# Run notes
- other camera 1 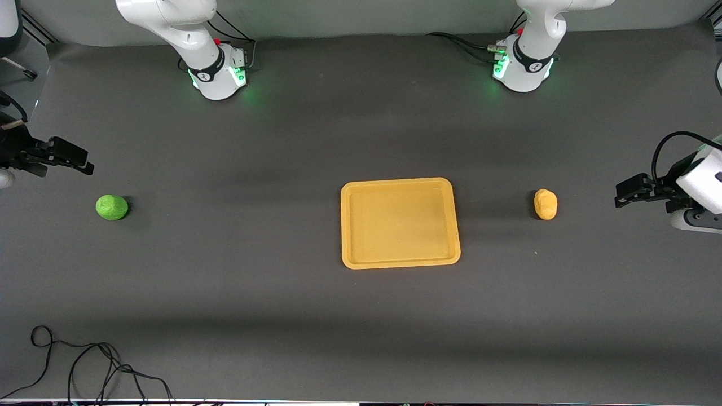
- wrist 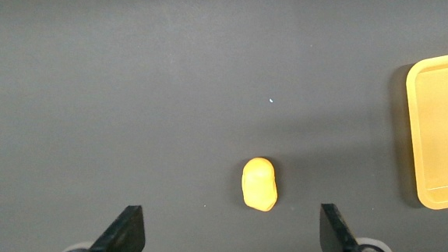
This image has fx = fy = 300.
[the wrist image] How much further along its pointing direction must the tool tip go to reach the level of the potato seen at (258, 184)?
318mm

